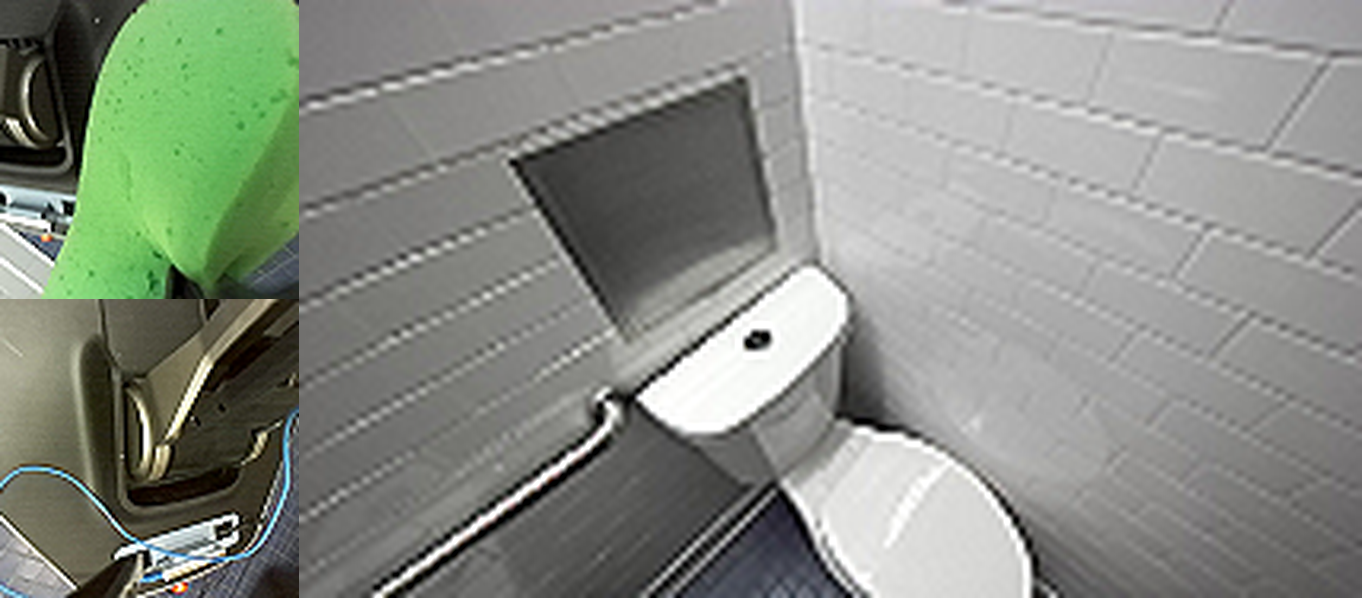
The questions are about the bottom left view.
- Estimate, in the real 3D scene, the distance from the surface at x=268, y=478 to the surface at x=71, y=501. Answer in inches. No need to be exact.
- 14 inches.
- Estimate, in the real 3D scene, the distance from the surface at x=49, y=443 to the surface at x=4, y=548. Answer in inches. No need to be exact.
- 17 inches.
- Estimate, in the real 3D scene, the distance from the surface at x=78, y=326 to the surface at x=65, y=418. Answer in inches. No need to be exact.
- 4 inches.
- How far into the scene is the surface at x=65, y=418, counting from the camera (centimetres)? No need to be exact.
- 35 centimetres.
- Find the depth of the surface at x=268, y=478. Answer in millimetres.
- 503 millimetres.
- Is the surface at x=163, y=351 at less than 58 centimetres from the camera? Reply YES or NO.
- YES.
